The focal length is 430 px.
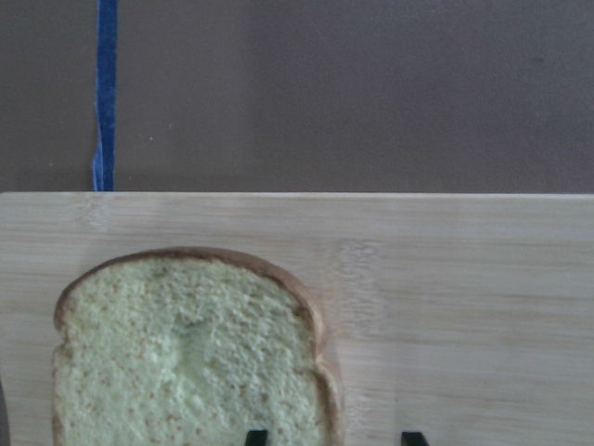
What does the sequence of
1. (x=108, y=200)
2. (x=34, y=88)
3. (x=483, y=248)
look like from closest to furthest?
(x=483, y=248) < (x=108, y=200) < (x=34, y=88)

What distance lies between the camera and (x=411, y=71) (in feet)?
0.573

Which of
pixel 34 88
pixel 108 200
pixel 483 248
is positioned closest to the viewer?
pixel 483 248

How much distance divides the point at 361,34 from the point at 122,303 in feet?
0.472

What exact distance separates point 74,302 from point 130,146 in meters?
0.074

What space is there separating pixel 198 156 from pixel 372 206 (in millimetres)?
82

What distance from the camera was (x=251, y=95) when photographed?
18.7 centimetres

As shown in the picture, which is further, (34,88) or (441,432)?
(34,88)

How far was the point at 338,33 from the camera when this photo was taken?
0.180m

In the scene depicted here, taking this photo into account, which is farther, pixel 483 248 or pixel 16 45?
pixel 16 45

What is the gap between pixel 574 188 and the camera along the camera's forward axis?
6.47 inches

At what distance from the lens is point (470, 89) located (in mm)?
171

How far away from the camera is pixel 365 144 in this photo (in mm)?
179

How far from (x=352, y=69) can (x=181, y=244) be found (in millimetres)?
102

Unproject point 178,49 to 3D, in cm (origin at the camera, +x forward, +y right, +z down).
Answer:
(19.3, -5.4, -7.7)

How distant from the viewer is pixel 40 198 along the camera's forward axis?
0.189 meters

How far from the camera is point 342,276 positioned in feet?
0.548

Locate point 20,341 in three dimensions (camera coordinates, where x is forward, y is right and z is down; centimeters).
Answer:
(19.2, -12.5, 5.4)

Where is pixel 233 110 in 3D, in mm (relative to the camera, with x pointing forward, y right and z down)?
(189, -29, -49)

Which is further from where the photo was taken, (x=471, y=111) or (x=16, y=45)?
(x=16, y=45)

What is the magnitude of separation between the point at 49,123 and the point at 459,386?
216mm

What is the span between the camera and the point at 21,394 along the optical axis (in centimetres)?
19.2

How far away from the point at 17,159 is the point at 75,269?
0.070 m
